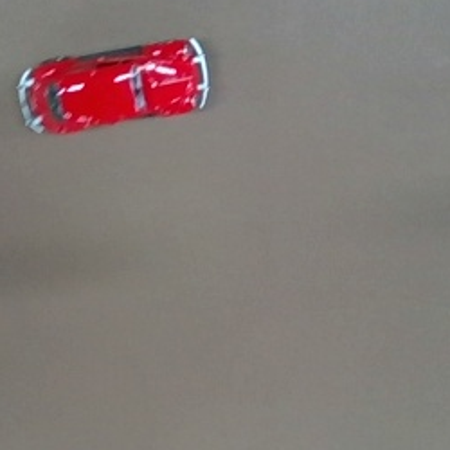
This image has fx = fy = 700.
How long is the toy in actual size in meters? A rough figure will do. 0.12
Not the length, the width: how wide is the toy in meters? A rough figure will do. 0.04
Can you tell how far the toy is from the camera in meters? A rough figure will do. 0.42
